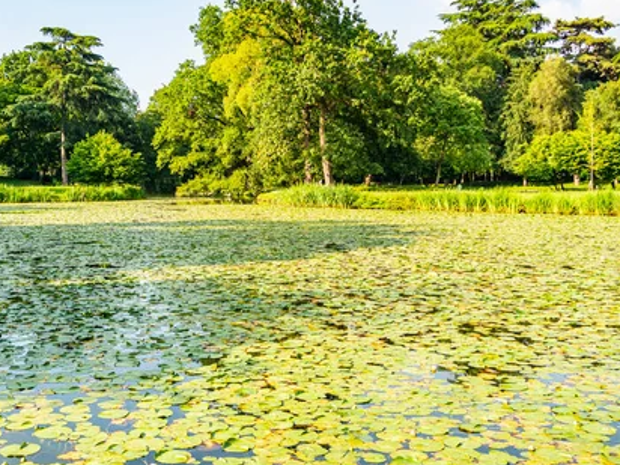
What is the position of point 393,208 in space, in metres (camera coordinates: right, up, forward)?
(3.76, 1.11, 28.25)

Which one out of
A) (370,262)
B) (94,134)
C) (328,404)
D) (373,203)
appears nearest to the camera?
(328,404)

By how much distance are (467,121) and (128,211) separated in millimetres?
26555

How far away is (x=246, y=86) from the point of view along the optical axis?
34503 millimetres

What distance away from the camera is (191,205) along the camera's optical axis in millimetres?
33170

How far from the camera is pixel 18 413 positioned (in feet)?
13.3

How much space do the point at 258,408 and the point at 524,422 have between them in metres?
1.71

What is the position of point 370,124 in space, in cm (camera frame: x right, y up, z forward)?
(340, 612, 3479)

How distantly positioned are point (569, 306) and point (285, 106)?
82.4 ft

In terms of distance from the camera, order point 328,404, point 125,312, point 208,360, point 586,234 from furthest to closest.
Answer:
point 586,234
point 125,312
point 208,360
point 328,404

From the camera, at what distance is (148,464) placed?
3363mm

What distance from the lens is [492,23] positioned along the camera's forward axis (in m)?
64.4

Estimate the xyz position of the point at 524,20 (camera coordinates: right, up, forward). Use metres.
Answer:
(21.37, 21.29, 62.84)

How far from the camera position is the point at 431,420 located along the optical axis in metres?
4.06

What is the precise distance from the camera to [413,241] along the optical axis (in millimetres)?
14640

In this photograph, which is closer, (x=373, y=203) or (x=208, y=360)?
(x=208, y=360)

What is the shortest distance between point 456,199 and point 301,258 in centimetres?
1615

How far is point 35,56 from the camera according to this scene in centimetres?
5521

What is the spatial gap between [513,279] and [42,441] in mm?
7513

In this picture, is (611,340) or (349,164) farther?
(349,164)

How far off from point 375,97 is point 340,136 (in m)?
2.75

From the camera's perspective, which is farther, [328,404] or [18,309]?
[18,309]

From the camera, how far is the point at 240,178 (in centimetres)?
3999
